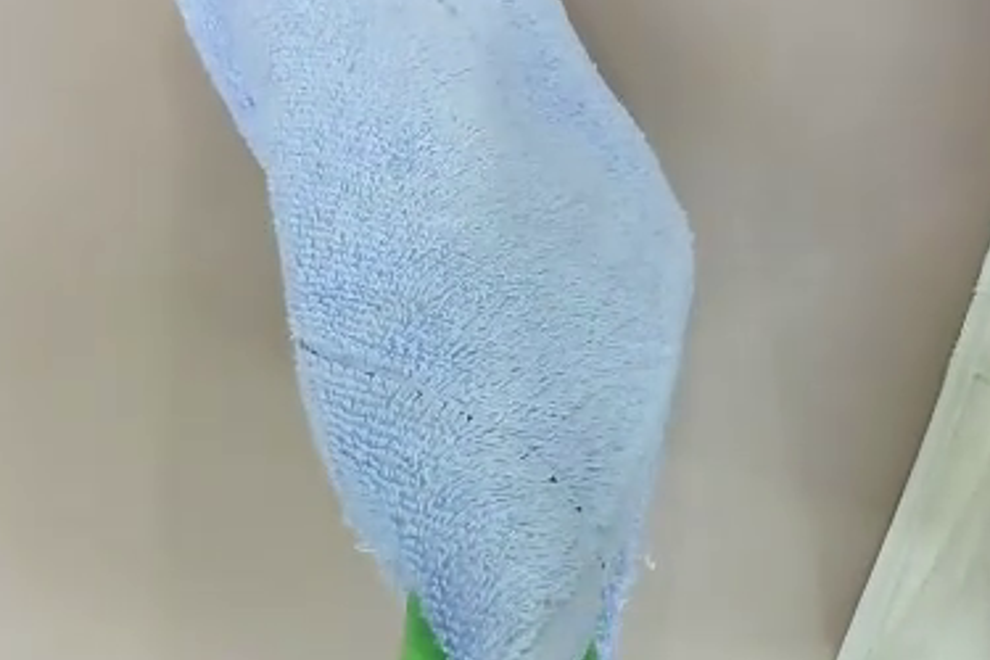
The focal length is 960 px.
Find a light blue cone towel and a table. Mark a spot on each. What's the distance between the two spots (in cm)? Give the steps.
Light blue cone towel: at (450, 273), depth ≈ 15.5 cm
Table: at (27, 539), depth ≈ 33.2 cm
Offset across the image ≈ 18.0 cm
Depth offset = 33.2 - 15.5 = 17.7 cm
Total distance = sqrt(offset across the image^2 + depth offset^2) = sqrt(18.0^2 + 17.7^2) = 25.2 cm
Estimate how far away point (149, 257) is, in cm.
29.2
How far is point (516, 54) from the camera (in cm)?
17.4
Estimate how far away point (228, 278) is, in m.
0.293
